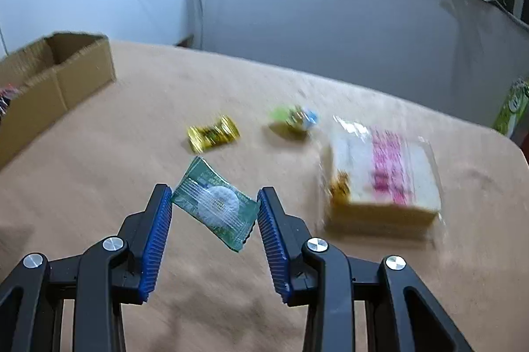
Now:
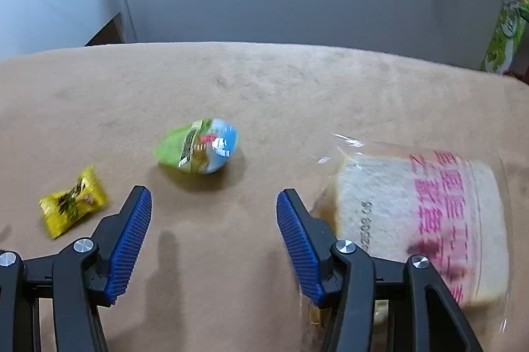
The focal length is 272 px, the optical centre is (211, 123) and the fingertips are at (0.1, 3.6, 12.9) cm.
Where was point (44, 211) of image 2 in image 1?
[191, 135]
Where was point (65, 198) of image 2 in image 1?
[208, 129]
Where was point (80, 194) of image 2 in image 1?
[221, 128]
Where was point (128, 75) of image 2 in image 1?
[237, 75]
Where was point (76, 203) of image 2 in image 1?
[217, 134]
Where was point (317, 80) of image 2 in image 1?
[358, 104]
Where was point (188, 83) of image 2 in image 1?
[281, 89]
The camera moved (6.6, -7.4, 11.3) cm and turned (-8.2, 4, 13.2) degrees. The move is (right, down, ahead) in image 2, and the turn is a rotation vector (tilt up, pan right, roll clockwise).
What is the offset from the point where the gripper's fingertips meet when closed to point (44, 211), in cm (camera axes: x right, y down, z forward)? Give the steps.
Same point in image 1: (191, 135)
Lens distortion: too large to triangulate
Depth ≈ 14.0 cm
Right of the camera ≈ -10.4 cm
Down from the camera ≈ 5.5 cm
From the fingertips = (right, down, depth) - fingertips = (-10.4, 5.5, 14.0) - (0.1, 3.6, 12.9) = (-10.5, 1.9, 1.1) cm
Would the fingertips close on that exact spot? no
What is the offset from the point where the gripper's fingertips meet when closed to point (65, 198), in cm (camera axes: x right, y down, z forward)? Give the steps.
Same point in image 1: (208, 129)
Lens distortion: too large to triangulate
Depth ≈ 14.6 cm
Right of the camera ≈ -9.0 cm
Down from the camera ≈ 4.6 cm
From the fingertips = (right, down, depth) - fingertips = (-9.0, 4.6, 14.6) - (0.1, 3.6, 12.9) = (-9.1, 1.0, 1.7) cm
Would the fingertips close on that exact spot? no
